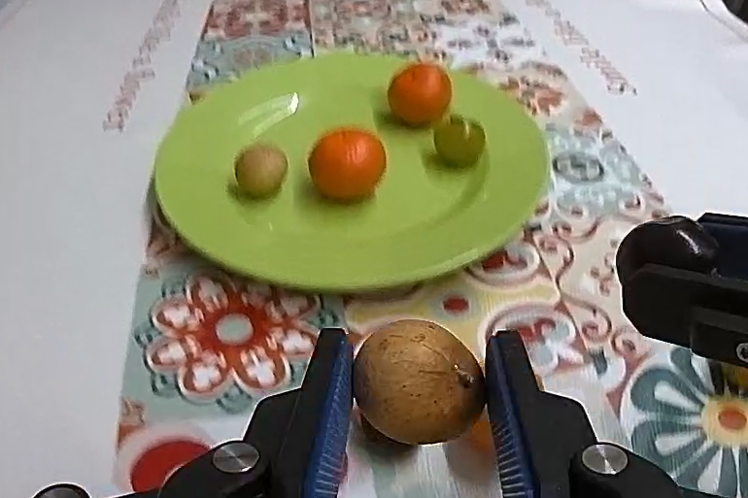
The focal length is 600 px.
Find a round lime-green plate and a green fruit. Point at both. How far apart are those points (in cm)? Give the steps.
Round lime-green plate: pixel (433, 216), depth ≈ 30.7 cm
Green fruit: pixel (460, 138), depth ≈ 33.1 cm
Gap in the image plane ≈ 4.6 cm
Depth gap = 33.1 - 30.7 = 2.4 cm
Distance = √(gap in the image plane² + depth gap²) = √(4.6² + 2.4²) = 5.2 cm
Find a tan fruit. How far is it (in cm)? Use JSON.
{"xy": [417, 379], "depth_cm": 11.2}
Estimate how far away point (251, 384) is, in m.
0.228
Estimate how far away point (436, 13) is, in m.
0.545
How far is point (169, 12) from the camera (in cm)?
54.7
